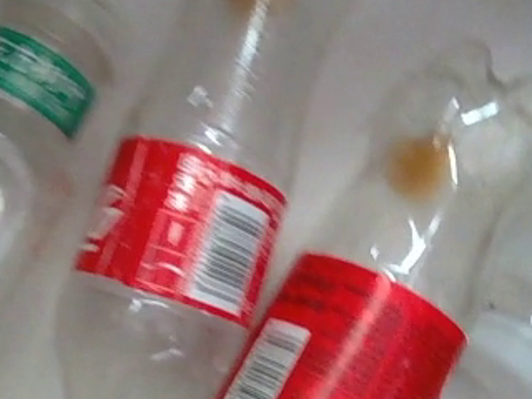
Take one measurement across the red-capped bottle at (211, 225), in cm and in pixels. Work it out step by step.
Actual size ≈ 5.6 cm
Edge pixels: (104, 185), (273, 248)
Apparent size = √((273 - 104)² + (248 - 185)²) = 180 px
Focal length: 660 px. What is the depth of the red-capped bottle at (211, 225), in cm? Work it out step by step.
Distance = focal length × actual size / apparent size = 660 × 5.6 / 180 = 20.5 cm
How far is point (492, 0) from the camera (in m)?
0.32
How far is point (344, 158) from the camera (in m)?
0.28
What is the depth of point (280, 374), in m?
0.20
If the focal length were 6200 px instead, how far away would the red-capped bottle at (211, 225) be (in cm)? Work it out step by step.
Distance = focal length × actual size / apparent size = 6200 × 5.6 / 180 = 192.9 cm
